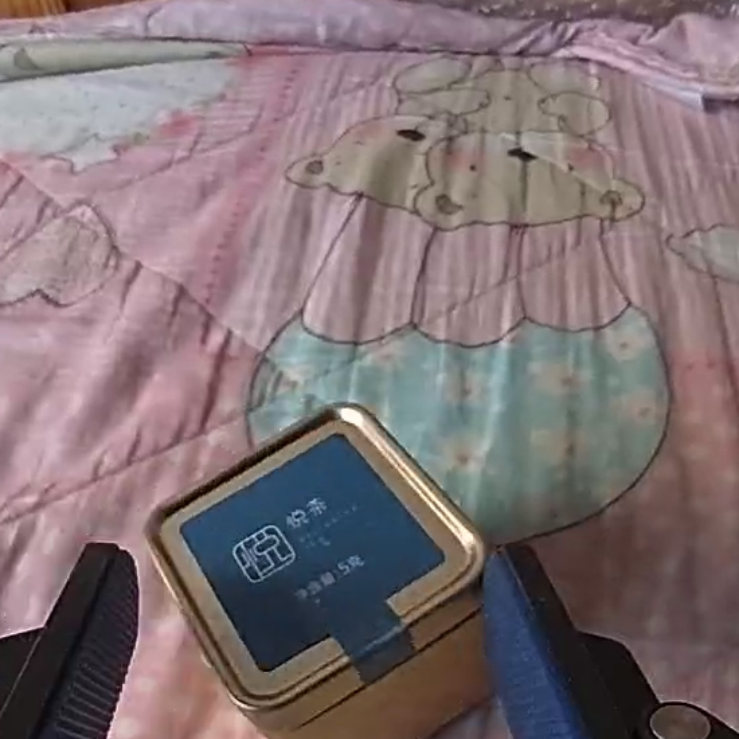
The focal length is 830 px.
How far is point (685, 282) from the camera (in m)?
0.23
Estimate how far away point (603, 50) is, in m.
0.30
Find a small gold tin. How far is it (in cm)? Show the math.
Position in the image: (323, 577)
Edge pixels: (216, 670), (464, 517)
Size in the image = √((464 - 216)² + (670 - 517)²) = 291 px
Physical size ≈ 4.8 cm
Distance from the camera = focal length · physical size / size in the image = 830 · 4.8 / 291 = 13.7 cm
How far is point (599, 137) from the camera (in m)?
0.28
